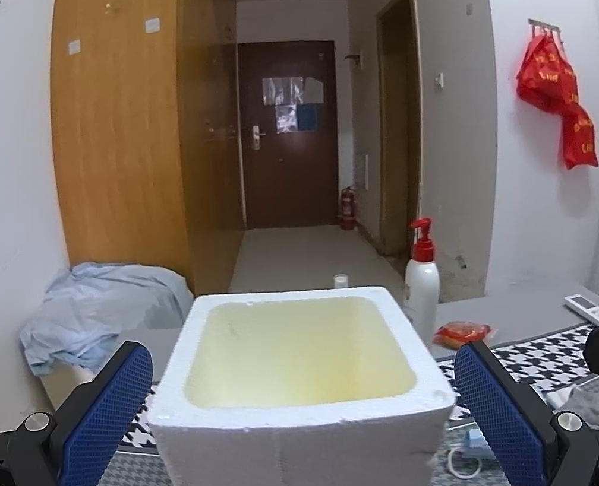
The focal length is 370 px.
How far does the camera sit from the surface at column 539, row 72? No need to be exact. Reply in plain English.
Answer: 1.1 m or so.
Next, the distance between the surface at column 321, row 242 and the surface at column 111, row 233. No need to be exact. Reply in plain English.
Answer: About 2.3 m apart.
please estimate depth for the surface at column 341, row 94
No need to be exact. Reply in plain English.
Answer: Somewhere near 3.7 m.
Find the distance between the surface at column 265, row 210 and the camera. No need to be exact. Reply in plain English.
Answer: About 4.0 m.
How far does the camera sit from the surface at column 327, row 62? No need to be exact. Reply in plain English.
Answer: Maybe 3.6 m.
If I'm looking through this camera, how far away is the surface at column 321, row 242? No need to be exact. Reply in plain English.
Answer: 3.5 m, roughly.
